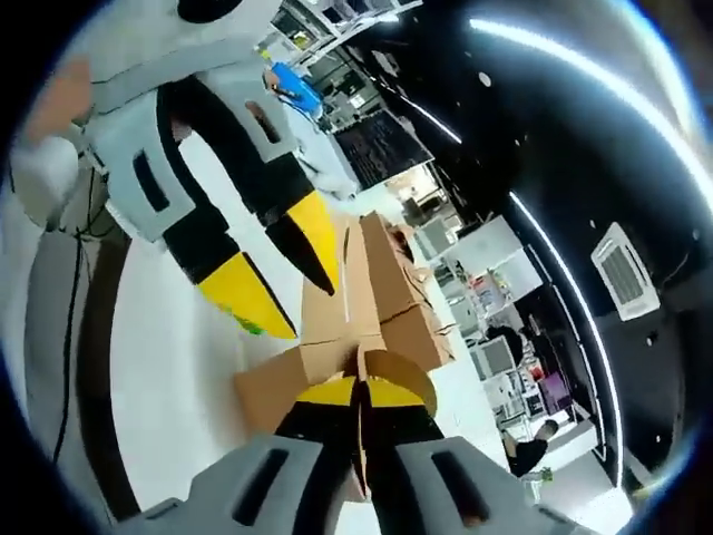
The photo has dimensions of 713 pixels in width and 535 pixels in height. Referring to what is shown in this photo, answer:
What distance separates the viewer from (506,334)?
7.361 ft

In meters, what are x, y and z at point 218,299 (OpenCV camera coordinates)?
(-0.052, 0.011, 0.075)

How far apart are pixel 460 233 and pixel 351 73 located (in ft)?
15.826

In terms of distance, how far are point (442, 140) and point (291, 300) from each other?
5.572m

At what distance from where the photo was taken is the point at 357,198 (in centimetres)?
69.4

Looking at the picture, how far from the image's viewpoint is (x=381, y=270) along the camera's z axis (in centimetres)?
37.9

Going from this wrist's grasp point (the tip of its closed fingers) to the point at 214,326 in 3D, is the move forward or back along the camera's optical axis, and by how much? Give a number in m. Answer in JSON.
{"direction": "forward", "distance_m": 0.026}

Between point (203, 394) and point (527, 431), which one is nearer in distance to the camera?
point (203, 394)

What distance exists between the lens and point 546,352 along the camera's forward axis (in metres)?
3.978

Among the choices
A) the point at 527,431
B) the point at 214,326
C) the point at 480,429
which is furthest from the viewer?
the point at 527,431

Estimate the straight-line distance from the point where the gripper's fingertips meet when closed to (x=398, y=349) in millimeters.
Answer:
218

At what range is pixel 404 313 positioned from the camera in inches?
13.44

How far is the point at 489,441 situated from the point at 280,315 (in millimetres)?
924

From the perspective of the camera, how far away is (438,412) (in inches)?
15.17

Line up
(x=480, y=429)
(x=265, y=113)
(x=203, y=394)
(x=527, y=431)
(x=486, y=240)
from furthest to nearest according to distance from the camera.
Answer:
1. (x=486, y=240)
2. (x=527, y=431)
3. (x=480, y=429)
4. (x=203, y=394)
5. (x=265, y=113)

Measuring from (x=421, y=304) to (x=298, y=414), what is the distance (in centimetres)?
29.8

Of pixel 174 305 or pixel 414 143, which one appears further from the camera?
pixel 414 143

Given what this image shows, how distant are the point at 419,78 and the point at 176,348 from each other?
544.2 cm

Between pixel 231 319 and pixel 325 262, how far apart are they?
0.391 feet

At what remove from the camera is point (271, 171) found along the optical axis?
0.289 feet

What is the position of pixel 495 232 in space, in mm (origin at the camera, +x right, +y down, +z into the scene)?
(3098, -835, 4714)

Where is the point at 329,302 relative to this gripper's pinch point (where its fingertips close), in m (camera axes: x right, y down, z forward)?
(-0.032, -0.033, 0.028)

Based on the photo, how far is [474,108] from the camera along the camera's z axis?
2899 millimetres

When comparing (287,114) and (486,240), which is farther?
(486,240)

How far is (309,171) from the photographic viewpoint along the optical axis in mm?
481

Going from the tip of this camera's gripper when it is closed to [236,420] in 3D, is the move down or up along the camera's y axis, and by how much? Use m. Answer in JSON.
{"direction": "down", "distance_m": 0.053}

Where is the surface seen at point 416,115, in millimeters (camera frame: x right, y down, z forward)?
(1304, -3589, 4528)
